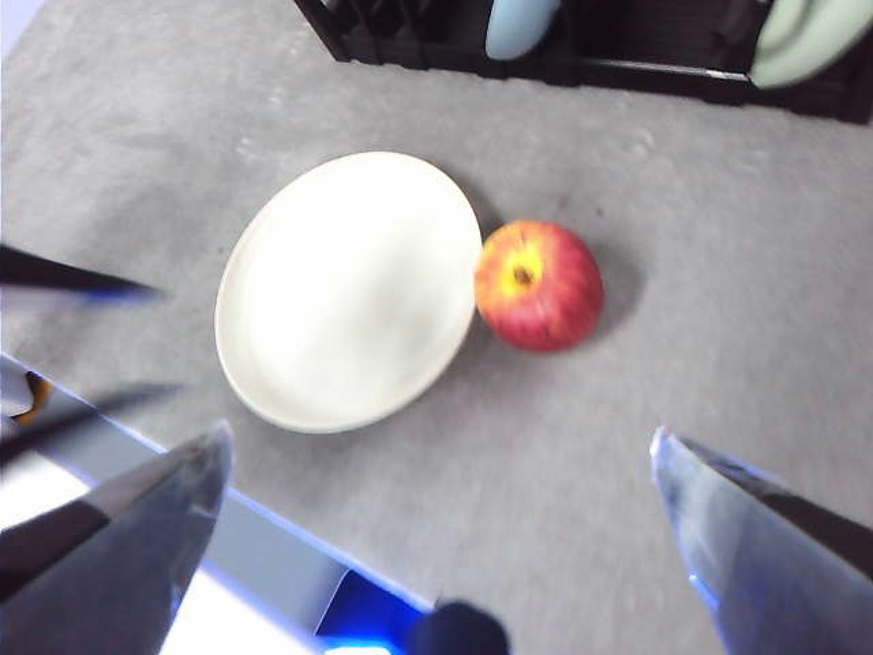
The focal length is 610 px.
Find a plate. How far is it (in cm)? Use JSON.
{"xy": [348, 287], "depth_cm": 44.3}
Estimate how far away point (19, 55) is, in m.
0.740
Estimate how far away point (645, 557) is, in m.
0.314
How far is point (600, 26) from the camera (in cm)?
43.2
